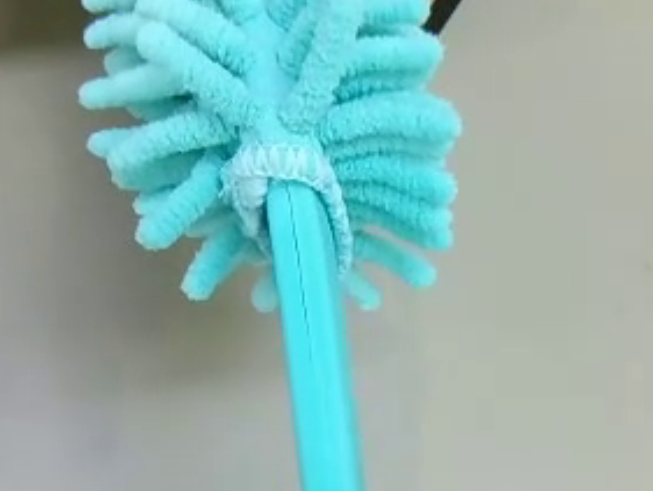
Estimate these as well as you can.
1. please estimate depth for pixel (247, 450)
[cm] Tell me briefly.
Approximately 28.6 cm.
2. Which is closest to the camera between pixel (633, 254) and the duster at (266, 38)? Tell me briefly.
The duster at (266, 38) is closer.
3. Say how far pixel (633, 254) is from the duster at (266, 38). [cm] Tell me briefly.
That's roughly 27.6 cm.
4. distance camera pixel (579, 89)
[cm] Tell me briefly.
Depth: 39.0 cm.
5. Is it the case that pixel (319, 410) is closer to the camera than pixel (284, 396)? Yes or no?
yes
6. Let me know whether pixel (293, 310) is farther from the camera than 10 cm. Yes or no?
yes
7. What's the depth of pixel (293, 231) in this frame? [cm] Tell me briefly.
13.7 cm or so.
